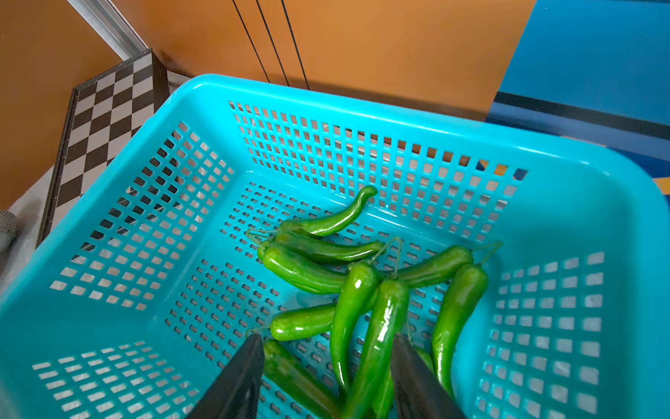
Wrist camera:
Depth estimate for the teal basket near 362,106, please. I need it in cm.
Around 18cm.
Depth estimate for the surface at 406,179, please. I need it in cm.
Around 21cm.
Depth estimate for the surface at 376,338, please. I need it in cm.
Around 17cm.
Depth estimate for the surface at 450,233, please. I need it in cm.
Around 23cm.
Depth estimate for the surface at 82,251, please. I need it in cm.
Around 20cm.
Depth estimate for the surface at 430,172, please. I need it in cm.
Around 19cm.
